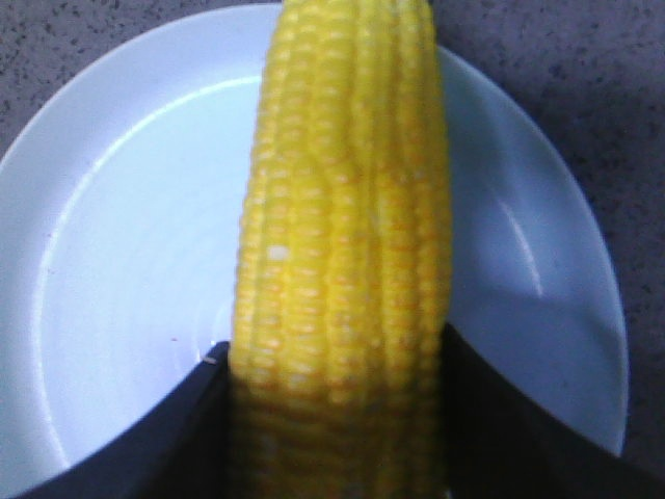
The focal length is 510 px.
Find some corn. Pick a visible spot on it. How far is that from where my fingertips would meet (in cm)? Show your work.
Where the fingertips would meet: pixel (342, 377), depth: about 11.7 cm
Corn: pixel (343, 288), depth: about 9.3 cm
Ahead = object depth - fingertip depth = 9.3 - 11.7 = -2.4 cm
Right of the fingertips: about 0.0 cm
Down from the fingertips: about -2.3 cm
Distance = sqrt(ahead^2 + right^2 + down^2) = sqrt((-2.4)^2 + 0.0^2 + (-2.3)^2) = 3.3 cm
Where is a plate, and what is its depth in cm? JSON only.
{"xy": [123, 177], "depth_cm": 16.6}
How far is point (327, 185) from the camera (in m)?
0.098
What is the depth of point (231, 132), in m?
0.160
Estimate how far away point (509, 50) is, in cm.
14.4
